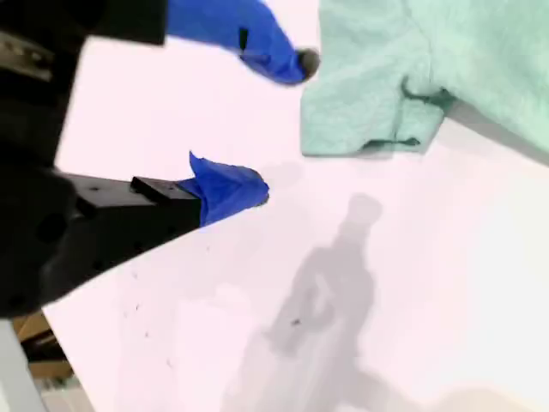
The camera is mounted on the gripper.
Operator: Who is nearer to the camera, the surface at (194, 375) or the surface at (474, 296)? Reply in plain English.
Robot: The surface at (474, 296) is the nearer one.
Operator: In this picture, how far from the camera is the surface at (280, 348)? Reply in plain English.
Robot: Estimated at 192 mm.
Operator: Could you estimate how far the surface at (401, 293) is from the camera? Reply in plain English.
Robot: About 163 mm from the camera.
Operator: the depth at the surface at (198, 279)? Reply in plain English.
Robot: I'd say 246 mm.
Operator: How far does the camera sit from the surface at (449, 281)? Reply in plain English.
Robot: Roughly 153 mm.
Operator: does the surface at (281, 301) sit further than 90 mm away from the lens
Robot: Yes
